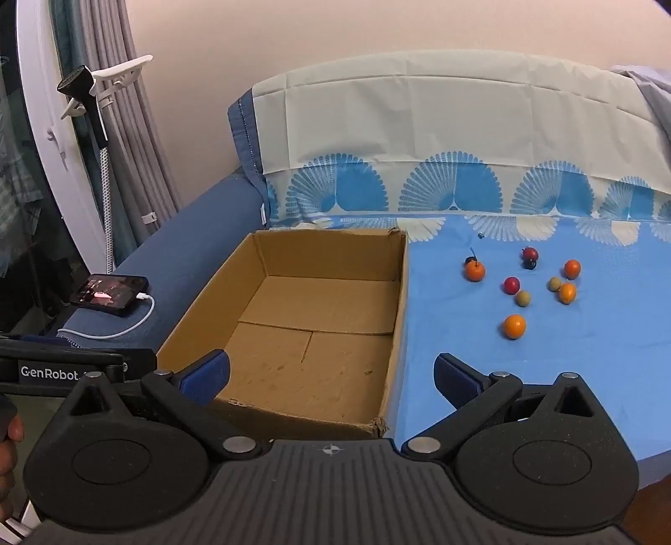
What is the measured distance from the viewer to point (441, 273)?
0.592 metres

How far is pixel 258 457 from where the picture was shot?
5.4 centimetres

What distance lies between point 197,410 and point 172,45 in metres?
1.214

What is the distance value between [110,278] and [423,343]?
0.525 meters

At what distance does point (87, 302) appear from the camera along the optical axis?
0.386m

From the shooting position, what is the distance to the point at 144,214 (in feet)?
2.851

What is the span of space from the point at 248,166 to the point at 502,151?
0.665 meters

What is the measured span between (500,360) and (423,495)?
442 mm

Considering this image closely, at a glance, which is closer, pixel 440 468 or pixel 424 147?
pixel 440 468

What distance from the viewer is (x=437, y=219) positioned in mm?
728

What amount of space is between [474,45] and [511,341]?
2.631ft

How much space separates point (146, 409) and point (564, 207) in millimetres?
930

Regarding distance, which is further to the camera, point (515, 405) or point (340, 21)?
point (340, 21)

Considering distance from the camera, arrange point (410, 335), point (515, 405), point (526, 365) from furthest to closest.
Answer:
1. point (410, 335)
2. point (526, 365)
3. point (515, 405)

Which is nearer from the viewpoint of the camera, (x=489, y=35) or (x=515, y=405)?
(x=515, y=405)

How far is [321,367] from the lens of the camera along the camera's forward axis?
1.416ft

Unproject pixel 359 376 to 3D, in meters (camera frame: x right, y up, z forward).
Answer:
(0.036, -0.129, 0.408)

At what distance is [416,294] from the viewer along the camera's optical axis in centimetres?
56.2

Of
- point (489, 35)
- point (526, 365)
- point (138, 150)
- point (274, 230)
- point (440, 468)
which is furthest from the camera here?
point (138, 150)

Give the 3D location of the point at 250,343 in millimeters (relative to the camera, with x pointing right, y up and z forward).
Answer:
(-131, -100, 486)

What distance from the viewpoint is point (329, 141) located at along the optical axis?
728 millimetres

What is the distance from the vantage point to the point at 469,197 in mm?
725

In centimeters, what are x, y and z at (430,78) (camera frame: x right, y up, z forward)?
(23.6, 48.5, 61.8)
